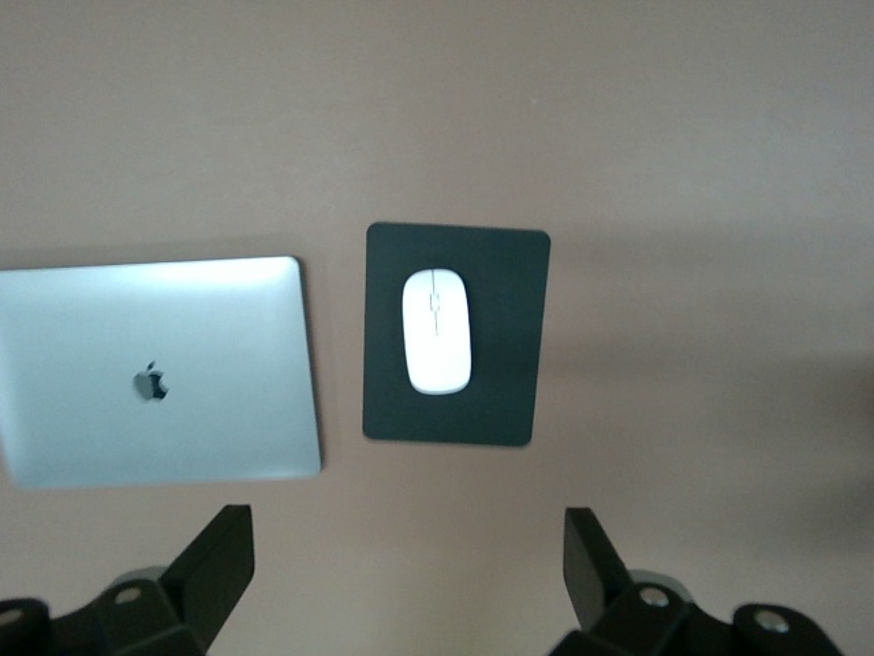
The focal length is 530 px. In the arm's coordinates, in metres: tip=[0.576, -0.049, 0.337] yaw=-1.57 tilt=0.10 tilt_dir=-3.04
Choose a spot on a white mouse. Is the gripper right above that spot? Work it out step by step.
White mouse: pixel (434, 297)
Going straight down, the gripper lands at: (425, 339)
Error right in the image ≈ 0.009 m
Error up in the image ≈ 0.036 m
Image right, in the arm's axes = (cos(yaw), sin(yaw)) = (cos(-1.57), sin(-1.57)) = (0.001, -1.000)
Image up, in the arm's axes = (-sin(yaw), cos(yaw)) = (1.000, 0.001)
Move = error right × image right + error up × image up = 0.009 × (0.001, -1.000) + 0.036 × (1.000, 0.001) = (0.036, -0.009) m
Goal = tip + move = (0.576, -0.049) + (0.036, -0.009) = (0.612, -0.058) m
Distance to move = √(0.036² + (-0.009)²) = 0.037 m
Lined up (within 0.02 m)? 0.037 ≥ 0.02, so no
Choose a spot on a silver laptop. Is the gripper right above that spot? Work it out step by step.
Silver laptop: pixel (146, 375)
Going straight down, the gripper lands at: (425, 339)
Error right in the image ≈ -0.262 m
Error up in the image ≈ -0.033 m
Image right, in the arm's axes = (cos(yaw), sin(yaw)) = (cos(-1.57), sin(-1.57)) = (0.001, -1.000)
Image up, in the arm's axes = (-sin(yaw), cos(yaw)) = (1.000, 0.001)
Move = error right × image right + error up × image up = -0.262 × (0.001, -1.000) + (-0.033) × (1.000, 0.001) = (-0.033, 0.262) m
Goal = tip + move = (0.576, -0.049) + (-0.033, 0.262) = (0.543, 0.213) m
Distance to move = √((-0.033)² + 0.262²) = 0.264 m
Lined up (within 0.02 m)? 0.264 ≥ 0.02, so no
